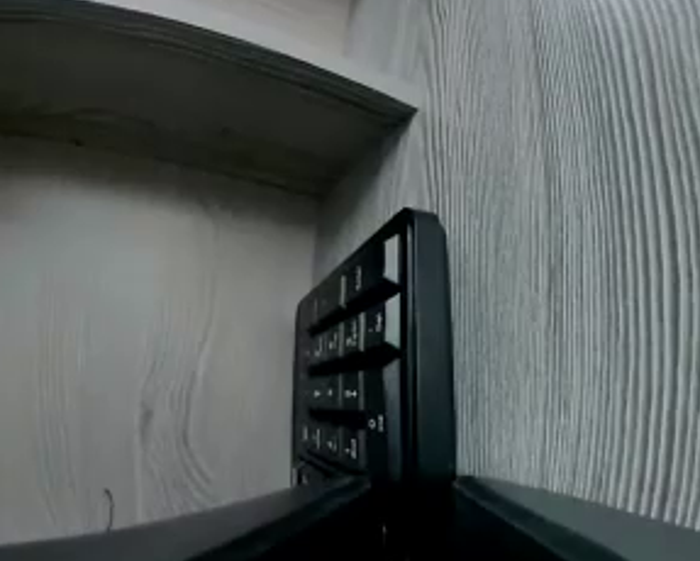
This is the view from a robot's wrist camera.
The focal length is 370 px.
[request] What is the distance between the camera and the surface at (254, 284)? (Unit: cm) Round it.
[reply] 27 centimetres
[request] What is the distance between the camera and the surface at (125, 347)? (Unit: cm) Round it.
[reply] 23 centimetres
[request] What is the distance between the camera and the surface at (140, 325)? (Unit: cm) Round it.
[reply] 23 centimetres
[request] What is the distance between the camera and the surface at (386, 103)? (Unit: cm) Round it.
[reply] 17 centimetres
[request] What is the distance between the camera and the surface at (532, 20)? (Unit: cm) Round it.
[reply] 10 centimetres
